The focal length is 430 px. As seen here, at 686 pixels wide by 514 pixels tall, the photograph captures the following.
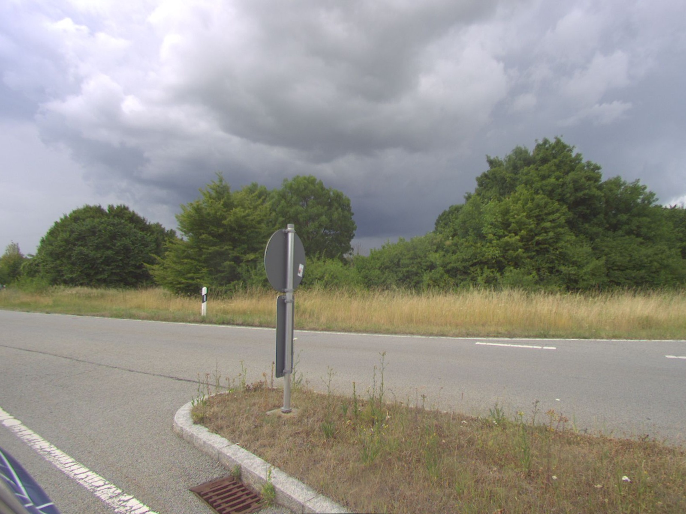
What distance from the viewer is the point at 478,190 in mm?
29711

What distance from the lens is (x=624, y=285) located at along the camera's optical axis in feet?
74.8

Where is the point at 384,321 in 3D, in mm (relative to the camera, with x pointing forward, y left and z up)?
(13108, -1274, -1936)

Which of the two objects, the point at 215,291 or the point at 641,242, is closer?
the point at 215,291

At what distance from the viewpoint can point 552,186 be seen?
2489cm

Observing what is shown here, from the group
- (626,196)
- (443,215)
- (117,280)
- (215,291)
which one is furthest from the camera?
(443,215)

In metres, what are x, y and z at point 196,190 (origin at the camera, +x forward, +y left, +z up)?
(23.13, 7.88, 3.46)

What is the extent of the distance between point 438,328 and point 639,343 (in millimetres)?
4812

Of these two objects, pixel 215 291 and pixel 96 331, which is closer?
pixel 96 331

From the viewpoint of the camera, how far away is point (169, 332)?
35.7ft

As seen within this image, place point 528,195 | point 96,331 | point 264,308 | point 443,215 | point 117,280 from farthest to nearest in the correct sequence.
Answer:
point 443,215, point 117,280, point 528,195, point 264,308, point 96,331

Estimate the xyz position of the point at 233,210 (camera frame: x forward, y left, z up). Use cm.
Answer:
(2514, 642, 267)

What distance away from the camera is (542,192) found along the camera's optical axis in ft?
80.6

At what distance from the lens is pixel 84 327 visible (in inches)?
466

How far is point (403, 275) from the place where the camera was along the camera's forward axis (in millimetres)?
22914

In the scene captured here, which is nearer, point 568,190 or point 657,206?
point 568,190

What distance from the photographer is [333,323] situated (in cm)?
1348

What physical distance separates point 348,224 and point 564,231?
13078 millimetres

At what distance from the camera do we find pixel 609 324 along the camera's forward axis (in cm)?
1238

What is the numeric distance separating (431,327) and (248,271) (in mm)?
13006

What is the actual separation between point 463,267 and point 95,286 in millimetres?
27676

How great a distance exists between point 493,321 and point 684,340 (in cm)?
438

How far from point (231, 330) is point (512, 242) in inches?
658
